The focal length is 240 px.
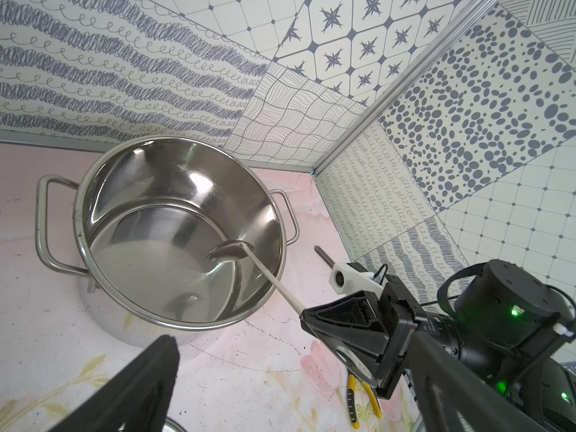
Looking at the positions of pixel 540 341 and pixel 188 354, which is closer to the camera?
pixel 540 341

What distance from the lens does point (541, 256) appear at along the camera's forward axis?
1.621 ft

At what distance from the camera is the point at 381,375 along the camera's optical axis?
233 mm

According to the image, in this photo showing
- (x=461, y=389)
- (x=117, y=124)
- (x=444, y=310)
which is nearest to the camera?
(x=461, y=389)

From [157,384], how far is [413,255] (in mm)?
730

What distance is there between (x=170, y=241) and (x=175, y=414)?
0.250 metres

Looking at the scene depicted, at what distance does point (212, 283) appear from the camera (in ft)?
1.535

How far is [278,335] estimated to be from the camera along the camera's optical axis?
19.47 inches

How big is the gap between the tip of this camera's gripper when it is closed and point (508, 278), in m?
0.233

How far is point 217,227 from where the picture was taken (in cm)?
51.7

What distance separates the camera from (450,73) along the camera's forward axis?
60.0 centimetres

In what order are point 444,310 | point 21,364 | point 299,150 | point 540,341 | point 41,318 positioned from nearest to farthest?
1. point 540,341
2. point 444,310
3. point 21,364
4. point 41,318
5. point 299,150

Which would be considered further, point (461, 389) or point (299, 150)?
point (299, 150)

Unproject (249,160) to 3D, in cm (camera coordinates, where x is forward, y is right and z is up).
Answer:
(72.5, -11.5, 15.6)

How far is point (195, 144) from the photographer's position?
1.273ft

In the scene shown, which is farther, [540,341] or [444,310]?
[444,310]

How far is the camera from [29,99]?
0.381m

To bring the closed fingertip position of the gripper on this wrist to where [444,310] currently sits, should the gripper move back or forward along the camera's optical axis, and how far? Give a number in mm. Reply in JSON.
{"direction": "forward", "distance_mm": 164}

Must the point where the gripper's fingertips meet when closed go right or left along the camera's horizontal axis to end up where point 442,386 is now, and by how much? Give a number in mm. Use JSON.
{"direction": "right", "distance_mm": 47}

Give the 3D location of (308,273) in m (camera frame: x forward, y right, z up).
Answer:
(0.624, 0.053, -0.136)

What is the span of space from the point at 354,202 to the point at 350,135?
211mm

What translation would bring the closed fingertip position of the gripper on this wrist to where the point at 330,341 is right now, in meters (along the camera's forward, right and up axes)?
(0.141, 0.039, -0.065)

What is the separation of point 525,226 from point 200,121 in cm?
73.9

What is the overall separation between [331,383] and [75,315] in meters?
0.462

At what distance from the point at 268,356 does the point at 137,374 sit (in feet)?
1.435

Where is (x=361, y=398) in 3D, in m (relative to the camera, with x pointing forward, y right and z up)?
(0.537, 0.162, -0.375)

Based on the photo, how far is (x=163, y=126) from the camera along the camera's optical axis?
1.680 ft
